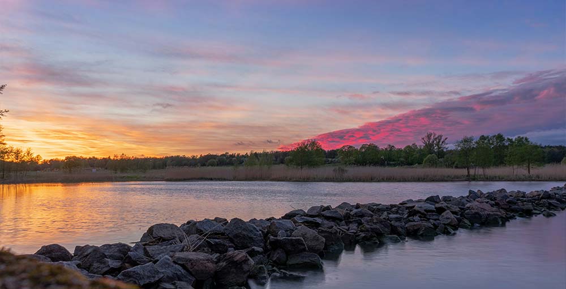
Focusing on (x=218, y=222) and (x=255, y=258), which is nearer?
(x=255, y=258)

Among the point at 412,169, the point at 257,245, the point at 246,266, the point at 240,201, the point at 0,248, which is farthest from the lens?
the point at 412,169

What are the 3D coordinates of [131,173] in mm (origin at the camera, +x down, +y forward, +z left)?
(3940, 57156, 20870)

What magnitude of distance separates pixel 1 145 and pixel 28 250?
2855 centimetres

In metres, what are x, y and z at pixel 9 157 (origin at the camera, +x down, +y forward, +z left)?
(1.56, 48.75, 32.17)

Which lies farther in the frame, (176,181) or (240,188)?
(176,181)

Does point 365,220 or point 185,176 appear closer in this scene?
point 365,220

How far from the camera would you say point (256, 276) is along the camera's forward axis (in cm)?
671

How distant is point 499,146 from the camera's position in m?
54.7

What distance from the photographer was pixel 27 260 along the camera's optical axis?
3.10 feet

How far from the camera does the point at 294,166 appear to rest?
4703 cm

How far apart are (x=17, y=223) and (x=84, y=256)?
7.31 m

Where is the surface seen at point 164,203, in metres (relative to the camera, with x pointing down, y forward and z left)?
(2.51, 17.62, 5.04)

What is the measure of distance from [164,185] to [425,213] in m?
25.3

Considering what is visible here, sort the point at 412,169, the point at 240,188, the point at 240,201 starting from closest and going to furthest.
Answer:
the point at 240,201, the point at 240,188, the point at 412,169

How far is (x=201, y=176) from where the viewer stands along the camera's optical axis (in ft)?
129

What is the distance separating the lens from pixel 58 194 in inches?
937

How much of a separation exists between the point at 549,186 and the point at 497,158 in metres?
28.1

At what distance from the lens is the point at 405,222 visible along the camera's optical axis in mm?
11328

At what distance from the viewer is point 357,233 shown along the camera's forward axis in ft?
32.3

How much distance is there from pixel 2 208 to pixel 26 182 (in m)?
28.1

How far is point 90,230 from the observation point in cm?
1090

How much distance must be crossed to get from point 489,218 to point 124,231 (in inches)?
414
